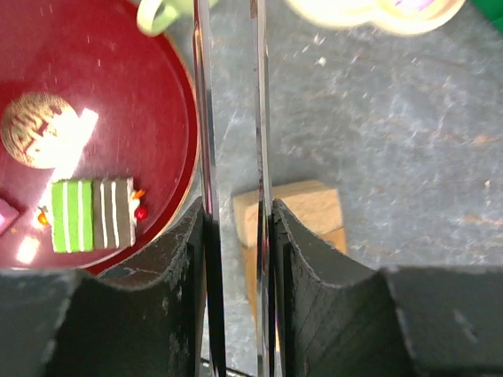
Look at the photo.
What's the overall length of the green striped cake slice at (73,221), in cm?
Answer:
6.5 cm
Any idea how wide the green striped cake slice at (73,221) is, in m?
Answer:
0.035 m
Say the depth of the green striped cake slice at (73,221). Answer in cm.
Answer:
31.4 cm
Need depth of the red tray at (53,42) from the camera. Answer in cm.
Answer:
33.1 cm
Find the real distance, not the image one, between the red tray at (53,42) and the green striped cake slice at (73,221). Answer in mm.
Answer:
172 mm
